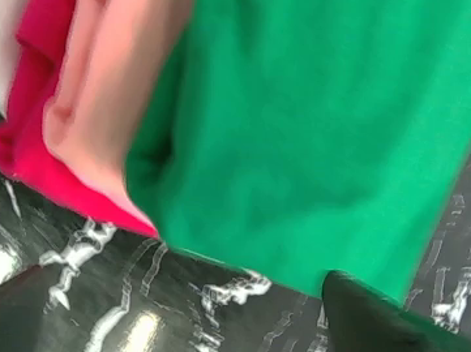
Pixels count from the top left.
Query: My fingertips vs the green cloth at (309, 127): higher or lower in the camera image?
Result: In the camera image, the fingertips appear lower than the green cloth at (309, 127).
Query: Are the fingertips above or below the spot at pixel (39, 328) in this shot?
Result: In the shot, the fingertips are above the spot at pixel (39, 328).
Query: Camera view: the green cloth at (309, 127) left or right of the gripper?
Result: right
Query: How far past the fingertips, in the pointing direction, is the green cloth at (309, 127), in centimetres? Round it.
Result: 8 cm from the fingertips.
